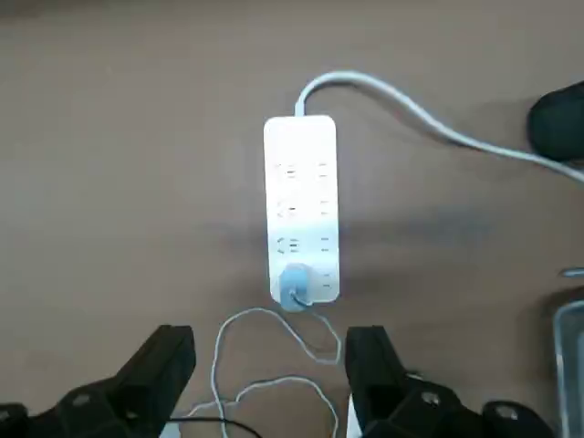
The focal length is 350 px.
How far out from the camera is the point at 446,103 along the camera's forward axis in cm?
41.0

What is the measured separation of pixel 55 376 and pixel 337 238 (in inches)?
16.07

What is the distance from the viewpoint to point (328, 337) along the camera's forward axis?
1.432 feet

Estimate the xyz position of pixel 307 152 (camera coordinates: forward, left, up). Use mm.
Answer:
(410, -14, 81)

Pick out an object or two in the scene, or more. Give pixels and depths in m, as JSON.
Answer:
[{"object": "long white power strip", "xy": [301, 205], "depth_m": 0.413}, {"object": "Apple phone charger", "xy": [293, 289], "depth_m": 0.366}]

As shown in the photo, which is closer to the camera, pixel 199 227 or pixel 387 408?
pixel 387 408

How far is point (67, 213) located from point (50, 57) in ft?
0.627

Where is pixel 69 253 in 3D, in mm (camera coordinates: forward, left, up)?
(443, 285, -39)

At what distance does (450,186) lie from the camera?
1.367 feet

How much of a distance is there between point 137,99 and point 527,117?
463mm

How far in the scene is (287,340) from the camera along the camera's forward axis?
43.9 centimetres

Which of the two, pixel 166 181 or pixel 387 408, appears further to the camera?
pixel 166 181

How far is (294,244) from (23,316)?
0.365 meters

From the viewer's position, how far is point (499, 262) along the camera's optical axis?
0.421 meters

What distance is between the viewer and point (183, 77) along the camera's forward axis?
16.50 inches

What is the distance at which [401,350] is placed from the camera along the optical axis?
43.4 cm

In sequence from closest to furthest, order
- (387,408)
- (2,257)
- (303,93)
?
(387,408) → (303,93) → (2,257)

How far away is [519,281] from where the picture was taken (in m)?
0.422
